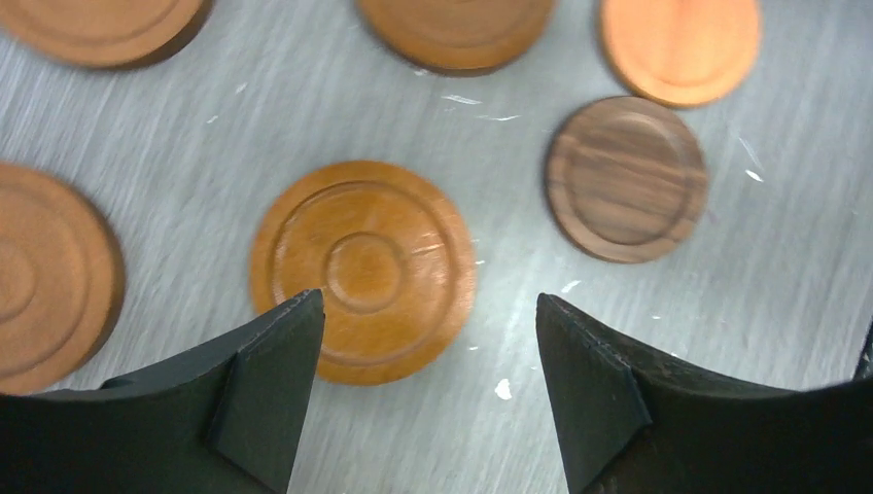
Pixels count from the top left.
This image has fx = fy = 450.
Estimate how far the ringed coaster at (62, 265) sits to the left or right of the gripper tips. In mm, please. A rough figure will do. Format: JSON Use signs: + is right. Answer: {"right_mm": -170}
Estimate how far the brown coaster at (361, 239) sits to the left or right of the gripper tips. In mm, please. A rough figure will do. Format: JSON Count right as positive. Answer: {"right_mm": -34}
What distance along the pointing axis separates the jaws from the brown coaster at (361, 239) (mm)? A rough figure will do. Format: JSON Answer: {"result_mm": 63}
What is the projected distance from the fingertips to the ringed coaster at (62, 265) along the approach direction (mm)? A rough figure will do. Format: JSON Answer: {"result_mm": 43}
